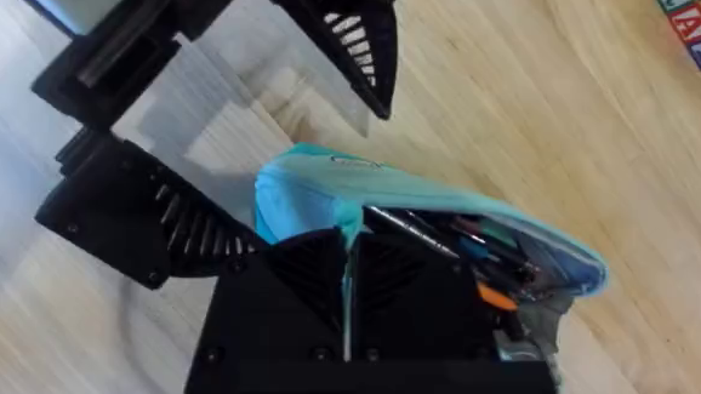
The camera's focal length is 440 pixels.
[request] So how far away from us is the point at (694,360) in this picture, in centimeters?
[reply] It's roughly 39.2 centimeters from the lens.
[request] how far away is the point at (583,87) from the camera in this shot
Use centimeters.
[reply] About 37.1 centimeters from the camera.
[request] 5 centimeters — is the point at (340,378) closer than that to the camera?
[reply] nope
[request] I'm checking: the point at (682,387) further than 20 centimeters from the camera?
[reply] yep
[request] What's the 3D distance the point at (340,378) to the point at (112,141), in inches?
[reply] Just about 4.9 inches.
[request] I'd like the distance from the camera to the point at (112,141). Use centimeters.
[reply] It's 16.5 centimeters away.
